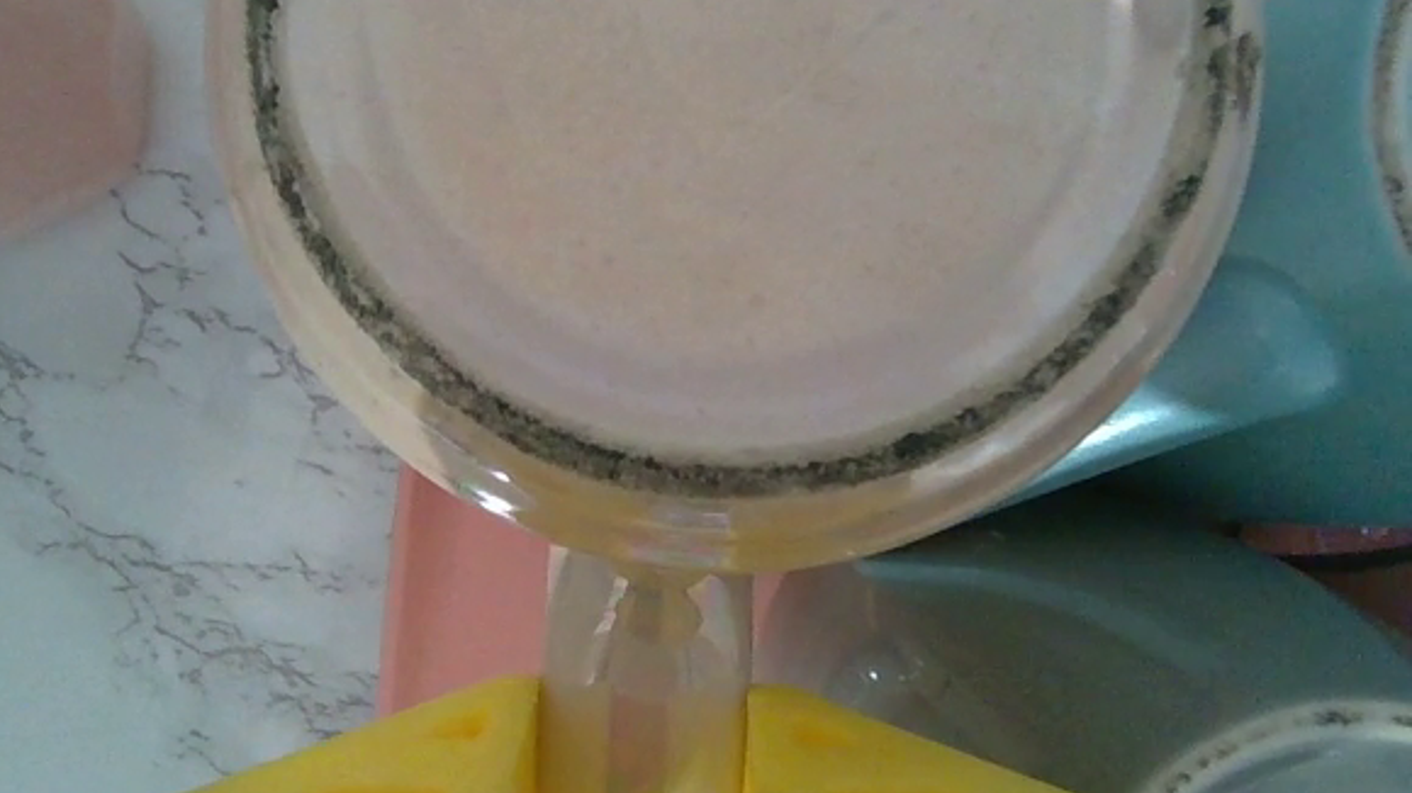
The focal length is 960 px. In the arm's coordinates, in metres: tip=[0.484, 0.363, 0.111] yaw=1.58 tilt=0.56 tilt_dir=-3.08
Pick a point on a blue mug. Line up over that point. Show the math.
Blue mug: pixel (1274, 414)
Spot straight below the gripper: (638, 730)
Error right in the image ≈ 0.063 m
Error up in the image ≈ 0.031 m
Image right, in the arm's axes = (cos(yaw), sin(yaw)) = (cos(1.58), sin(1.58)) = (-0.009, 1.000)
Image up, in the arm's axes = (-sin(yaw), cos(yaw)) = (-1.000, -0.009)
Move = error right × image right + error up × image up = 0.063 × (-0.009, 1.000) + 0.031 × (-1.000, -0.009) = (-0.032, 0.063) m
New position = tip + move = (0.484, 0.363) + (-0.032, 0.063) = (0.452, 0.426) m
Distance to move = √((-0.032)² + 0.063²) = 0.071 m
Lined up before the move (within 0.02 m)? 0.071 ≥ 0.02, so no
